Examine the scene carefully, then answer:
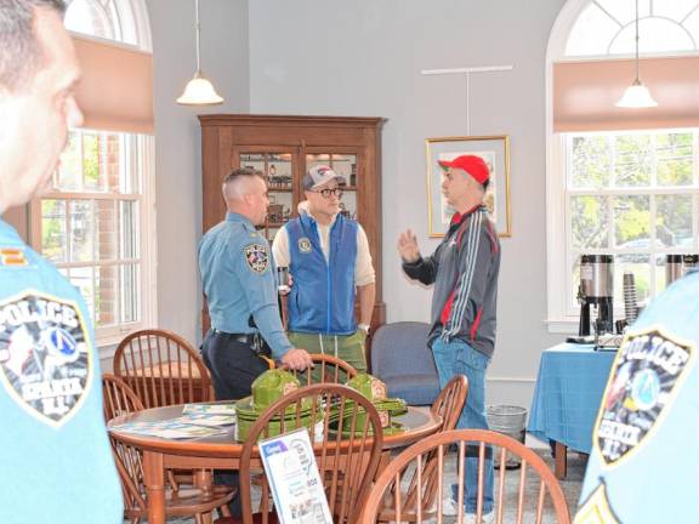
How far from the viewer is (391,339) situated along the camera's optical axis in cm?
684

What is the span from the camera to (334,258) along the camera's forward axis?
5199mm

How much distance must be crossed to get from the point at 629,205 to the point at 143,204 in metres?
3.16

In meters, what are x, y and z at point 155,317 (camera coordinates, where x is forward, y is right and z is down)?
(6.34, -1.14, 0.33)

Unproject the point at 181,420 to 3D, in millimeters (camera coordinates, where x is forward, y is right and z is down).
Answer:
(3618, -566, 533)

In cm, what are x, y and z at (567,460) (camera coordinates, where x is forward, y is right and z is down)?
(640, 130, 118)

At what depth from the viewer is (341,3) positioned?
7465mm

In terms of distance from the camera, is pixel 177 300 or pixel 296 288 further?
pixel 177 300

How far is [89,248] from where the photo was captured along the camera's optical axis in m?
5.94

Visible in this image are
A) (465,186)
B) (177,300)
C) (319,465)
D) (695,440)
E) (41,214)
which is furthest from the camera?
(177,300)

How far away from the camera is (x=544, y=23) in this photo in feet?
23.3

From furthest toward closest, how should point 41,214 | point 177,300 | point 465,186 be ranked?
point 177,300, point 41,214, point 465,186

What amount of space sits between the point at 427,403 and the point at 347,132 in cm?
187

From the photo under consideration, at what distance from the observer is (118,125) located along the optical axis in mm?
5921

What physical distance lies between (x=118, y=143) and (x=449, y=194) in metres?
2.35

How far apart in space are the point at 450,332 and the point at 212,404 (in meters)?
1.15

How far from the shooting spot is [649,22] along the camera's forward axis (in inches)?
274

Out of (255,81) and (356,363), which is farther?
(255,81)

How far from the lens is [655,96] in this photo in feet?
22.6

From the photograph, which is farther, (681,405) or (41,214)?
(41,214)

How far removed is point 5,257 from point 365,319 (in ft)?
15.7

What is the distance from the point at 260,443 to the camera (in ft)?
8.15

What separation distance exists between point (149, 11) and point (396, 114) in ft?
6.31
